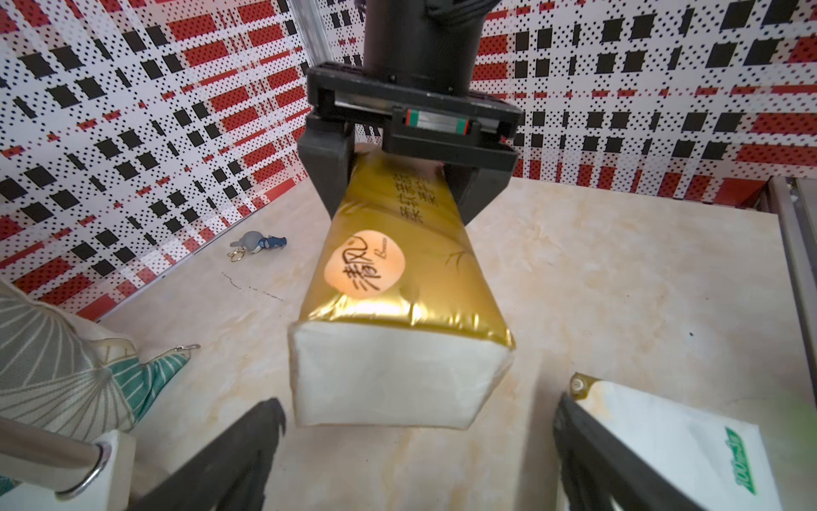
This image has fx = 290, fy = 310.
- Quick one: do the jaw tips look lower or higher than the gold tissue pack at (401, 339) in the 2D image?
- Lower
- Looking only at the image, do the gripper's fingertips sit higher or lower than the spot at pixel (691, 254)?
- Lower
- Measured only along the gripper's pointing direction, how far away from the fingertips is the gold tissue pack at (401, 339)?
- 0.4in
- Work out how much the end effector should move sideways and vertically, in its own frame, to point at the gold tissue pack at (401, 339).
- 0.2in left / 0.8in up
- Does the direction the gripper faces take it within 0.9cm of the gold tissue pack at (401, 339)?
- No
